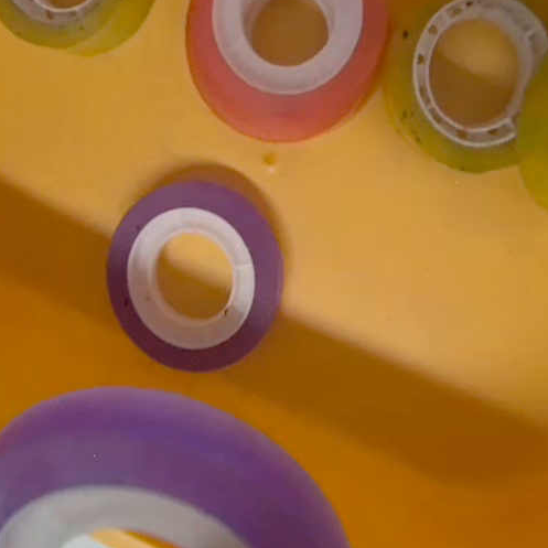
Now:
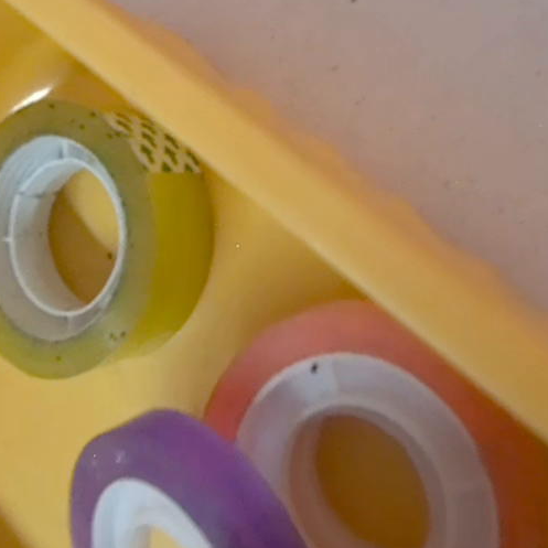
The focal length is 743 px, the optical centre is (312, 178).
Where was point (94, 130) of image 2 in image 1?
out of view
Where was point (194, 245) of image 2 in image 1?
out of view
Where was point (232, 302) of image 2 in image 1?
out of view
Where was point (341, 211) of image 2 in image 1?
out of view
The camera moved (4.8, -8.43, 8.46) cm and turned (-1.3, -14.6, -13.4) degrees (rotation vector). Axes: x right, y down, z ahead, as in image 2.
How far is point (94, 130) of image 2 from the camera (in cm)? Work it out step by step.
In image 1: out of view, so can't triangulate
Depth by eye ≈ 13.6 cm
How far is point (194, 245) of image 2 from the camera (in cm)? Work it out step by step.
In image 1: out of view, so can't triangulate
Depth by eye ≈ 13.9 cm
